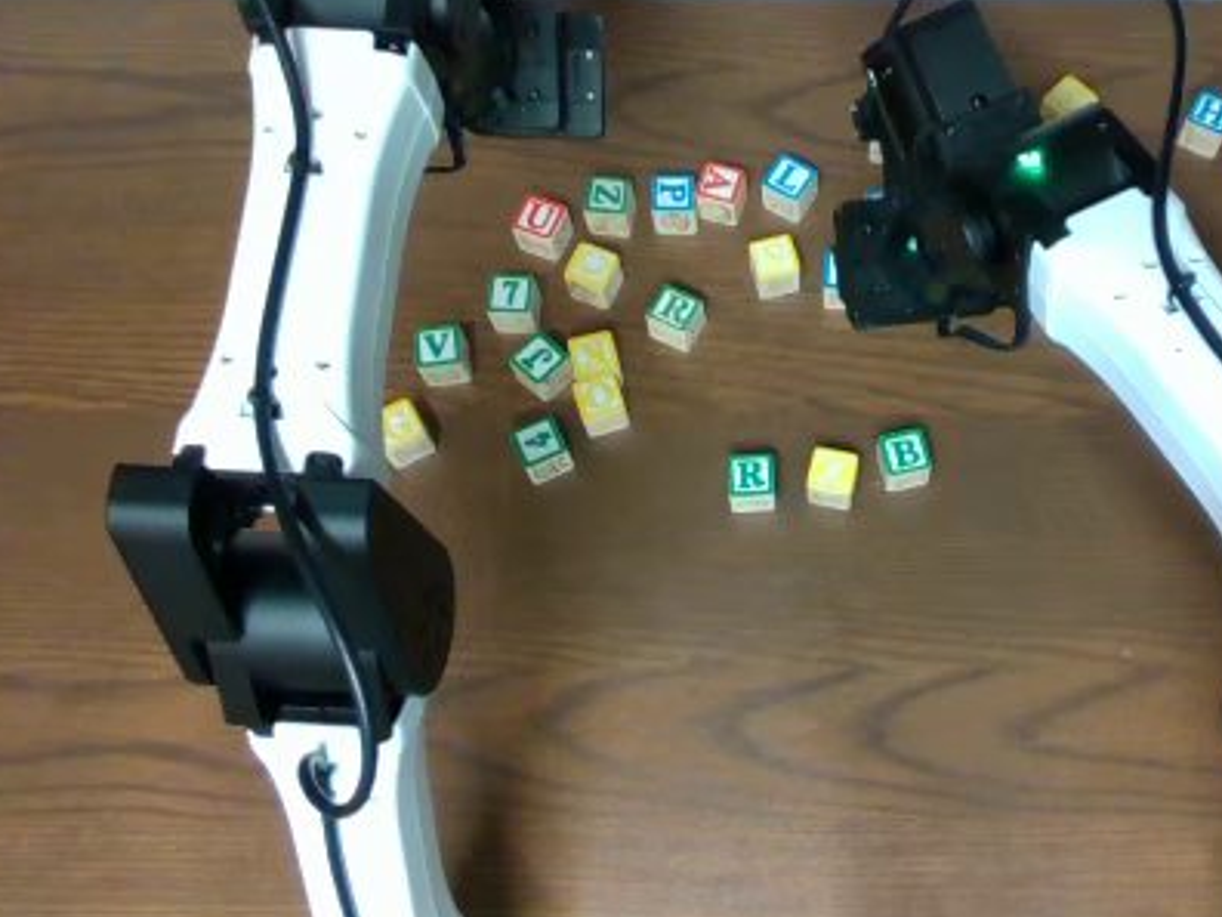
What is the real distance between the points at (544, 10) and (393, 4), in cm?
19.5
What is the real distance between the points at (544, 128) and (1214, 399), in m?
0.392
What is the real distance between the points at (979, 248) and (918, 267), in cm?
12.8
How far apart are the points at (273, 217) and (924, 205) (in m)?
0.323
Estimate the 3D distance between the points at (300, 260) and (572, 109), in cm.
27.6
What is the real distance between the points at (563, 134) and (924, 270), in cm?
21.0
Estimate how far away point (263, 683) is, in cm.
54.7
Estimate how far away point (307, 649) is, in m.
0.534
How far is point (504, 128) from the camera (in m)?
0.739
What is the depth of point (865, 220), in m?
0.752
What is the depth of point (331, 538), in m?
0.481
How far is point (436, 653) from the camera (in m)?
0.572
